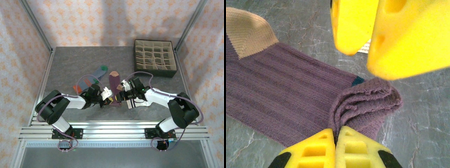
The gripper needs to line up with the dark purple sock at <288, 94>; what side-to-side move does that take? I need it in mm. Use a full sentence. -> The side-to-side move that centers the gripper on the dark purple sock at <288, 94> is 44 mm left.
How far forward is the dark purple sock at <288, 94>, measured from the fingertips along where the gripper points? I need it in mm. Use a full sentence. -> The remaining forward travel before the fingers are even with the dark purple sock at <288, 94> is 37 mm.
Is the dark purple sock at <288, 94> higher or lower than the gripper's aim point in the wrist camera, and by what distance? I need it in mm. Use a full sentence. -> Looking through the wrist camera, the vertical separation between the gripper's forward line and the dark purple sock at <288, 94> is 10 mm up.
